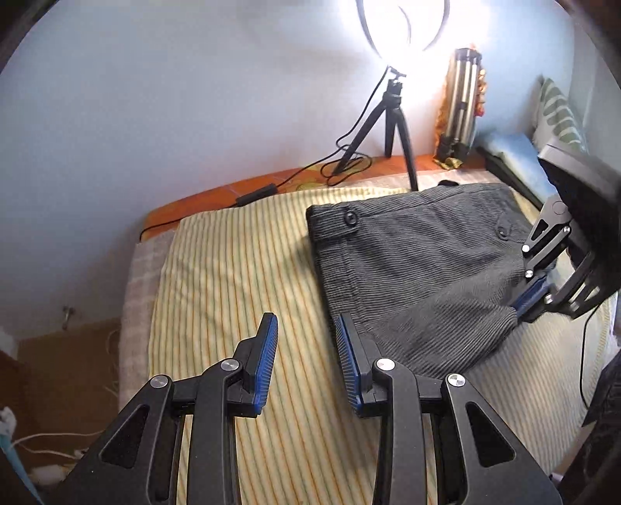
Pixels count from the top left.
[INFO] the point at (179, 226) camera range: 34 cm
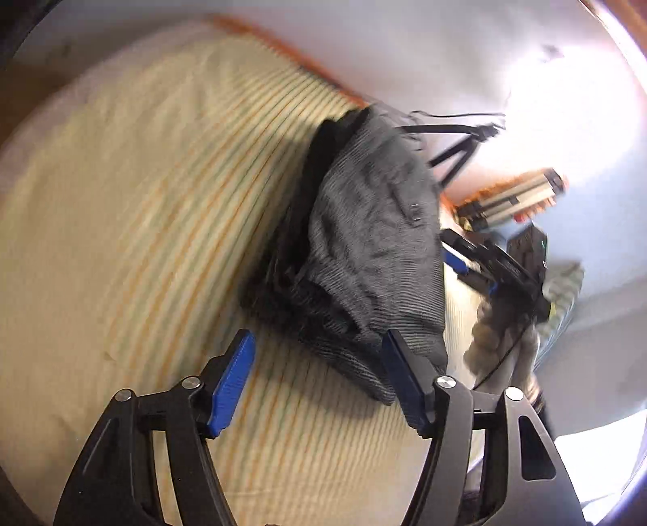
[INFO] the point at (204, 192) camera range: 14 cm
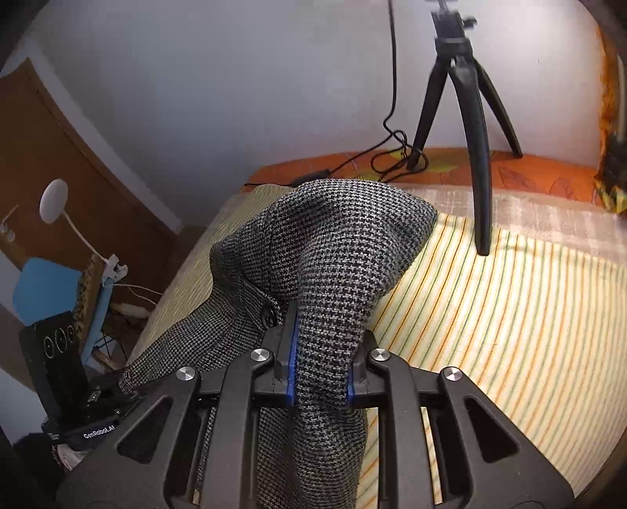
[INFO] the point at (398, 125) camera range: 27 cm
